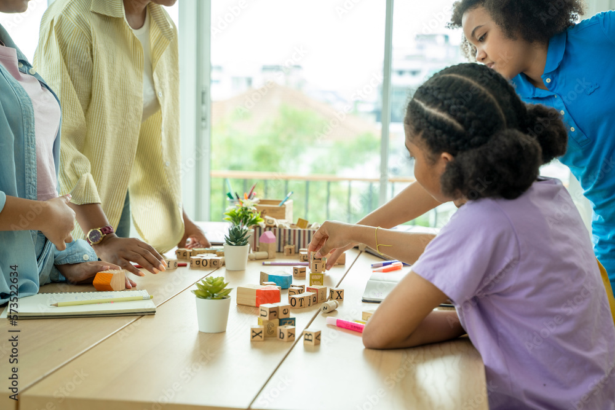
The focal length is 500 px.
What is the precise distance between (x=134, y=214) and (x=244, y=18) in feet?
7.00

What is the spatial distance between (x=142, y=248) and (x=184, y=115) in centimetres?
220

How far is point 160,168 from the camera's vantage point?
78.6 inches

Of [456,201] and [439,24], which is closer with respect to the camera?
[456,201]

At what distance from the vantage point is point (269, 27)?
3.62 meters

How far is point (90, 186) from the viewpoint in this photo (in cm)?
149

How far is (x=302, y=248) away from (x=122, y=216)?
2.38ft

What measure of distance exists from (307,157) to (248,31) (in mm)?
2162

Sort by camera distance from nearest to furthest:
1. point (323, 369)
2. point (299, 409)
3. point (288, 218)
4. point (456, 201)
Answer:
point (299, 409) < point (323, 369) < point (456, 201) < point (288, 218)

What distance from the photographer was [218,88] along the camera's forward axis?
3.54 m

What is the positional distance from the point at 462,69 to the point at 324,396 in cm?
66

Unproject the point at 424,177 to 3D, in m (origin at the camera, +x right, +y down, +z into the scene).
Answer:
(0.24, -0.06, 1.00)

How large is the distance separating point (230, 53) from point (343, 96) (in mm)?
880

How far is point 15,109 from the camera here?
1.13 metres

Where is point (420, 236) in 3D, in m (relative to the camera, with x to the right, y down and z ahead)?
(0.32, 0.09, 1.38)

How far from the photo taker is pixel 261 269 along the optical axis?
1632mm

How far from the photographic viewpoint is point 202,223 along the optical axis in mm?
2742

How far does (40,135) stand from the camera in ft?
4.00

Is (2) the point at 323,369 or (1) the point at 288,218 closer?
(2) the point at 323,369

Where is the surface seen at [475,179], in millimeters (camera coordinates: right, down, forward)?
(292, -45, 863)

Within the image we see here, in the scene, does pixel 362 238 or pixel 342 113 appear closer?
pixel 362 238

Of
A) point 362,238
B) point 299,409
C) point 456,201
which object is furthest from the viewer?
point 362,238

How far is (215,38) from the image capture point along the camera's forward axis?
3.50 metres
